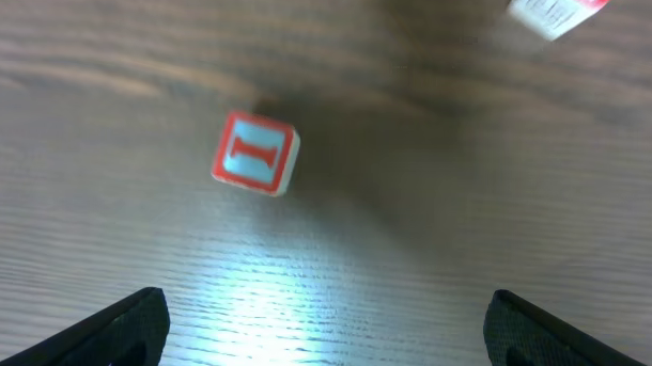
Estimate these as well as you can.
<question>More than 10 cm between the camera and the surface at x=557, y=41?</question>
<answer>yes</answer>
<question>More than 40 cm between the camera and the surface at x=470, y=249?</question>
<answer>no</answer>
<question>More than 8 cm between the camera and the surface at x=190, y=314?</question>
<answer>yes</answer>
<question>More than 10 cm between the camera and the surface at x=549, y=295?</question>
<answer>yes</answer>
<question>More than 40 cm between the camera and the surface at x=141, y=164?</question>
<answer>no</answer>
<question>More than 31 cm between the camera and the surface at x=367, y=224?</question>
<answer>no</answer>
